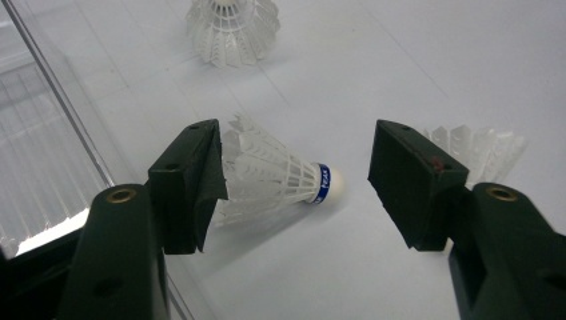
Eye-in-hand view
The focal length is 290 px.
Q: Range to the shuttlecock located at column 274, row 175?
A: about 151 mm
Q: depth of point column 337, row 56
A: about 240 mm
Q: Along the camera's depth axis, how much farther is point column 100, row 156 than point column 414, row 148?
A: about 99 mm
